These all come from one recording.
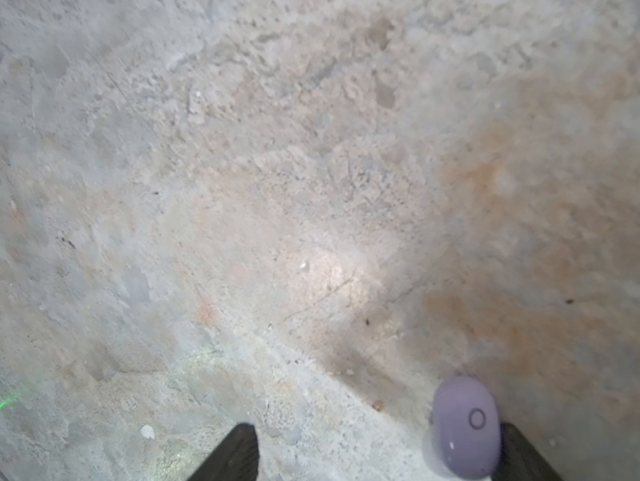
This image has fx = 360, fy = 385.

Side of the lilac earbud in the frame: right.
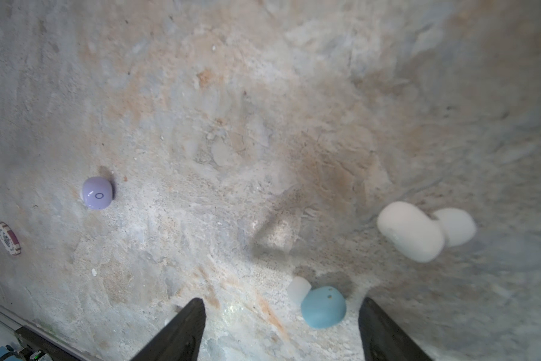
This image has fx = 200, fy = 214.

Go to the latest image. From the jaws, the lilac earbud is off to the left as seen in the photo.
